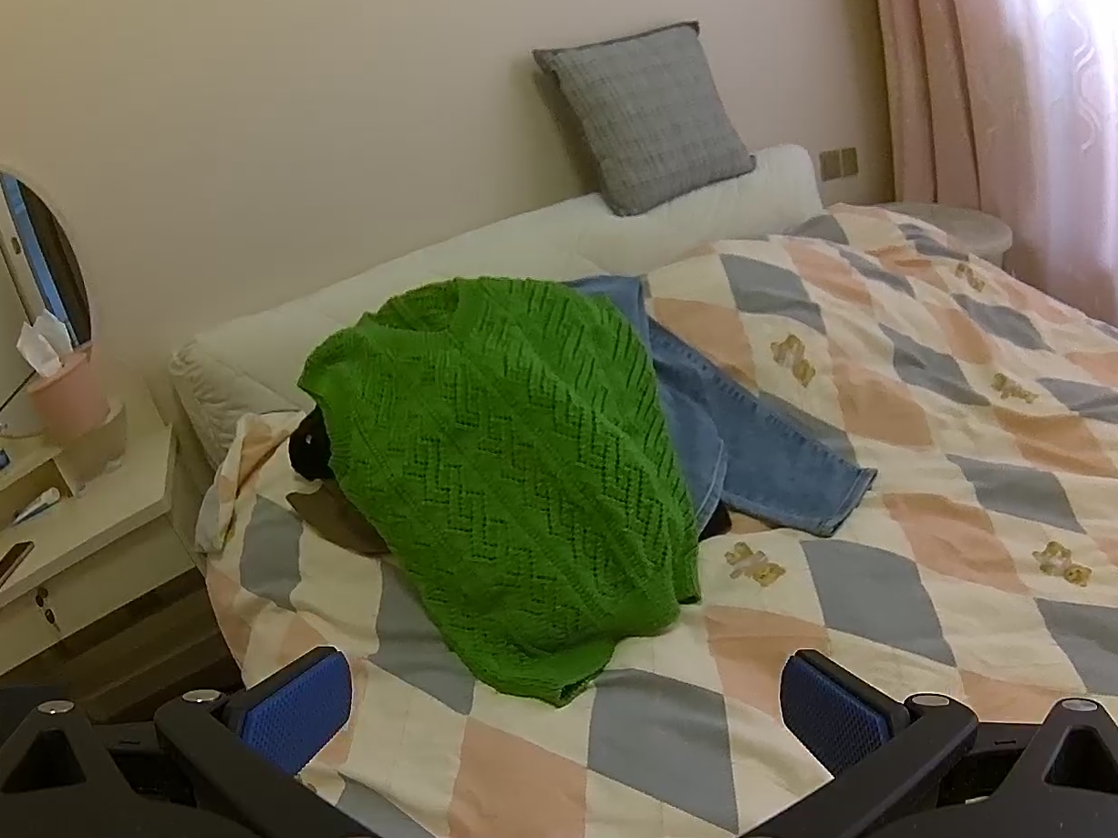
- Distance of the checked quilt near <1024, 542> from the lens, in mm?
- Around 645 mm.
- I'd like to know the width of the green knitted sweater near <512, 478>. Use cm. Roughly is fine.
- Probably around 35 cm.
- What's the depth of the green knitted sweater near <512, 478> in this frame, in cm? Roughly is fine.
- Close to 67 cm.
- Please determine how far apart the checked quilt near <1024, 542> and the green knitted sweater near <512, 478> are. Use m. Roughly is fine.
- Around 0.58 m, point to point.
